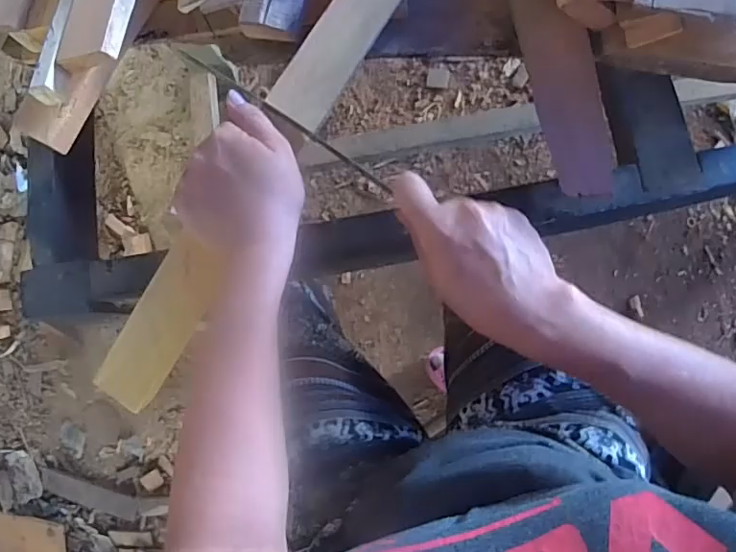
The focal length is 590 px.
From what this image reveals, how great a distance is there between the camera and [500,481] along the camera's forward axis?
406mm

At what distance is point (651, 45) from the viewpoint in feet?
1.212

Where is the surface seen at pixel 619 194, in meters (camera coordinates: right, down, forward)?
(0.201, -0.060, 0.437)

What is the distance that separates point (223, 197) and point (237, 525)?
216 mm

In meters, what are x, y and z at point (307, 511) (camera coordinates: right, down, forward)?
(-0.054, 0.232, 0.545)

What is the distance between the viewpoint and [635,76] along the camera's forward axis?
0.434 metres

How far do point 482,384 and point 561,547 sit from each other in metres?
0.331

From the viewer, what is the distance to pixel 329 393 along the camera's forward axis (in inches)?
23.53

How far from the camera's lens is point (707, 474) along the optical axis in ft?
1.025

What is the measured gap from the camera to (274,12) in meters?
0.427

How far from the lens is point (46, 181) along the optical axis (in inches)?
18.89

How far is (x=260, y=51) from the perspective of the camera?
0.466 m

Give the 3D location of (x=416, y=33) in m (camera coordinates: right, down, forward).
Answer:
(0.041, -0.194, 0.449)

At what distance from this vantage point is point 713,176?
427mm
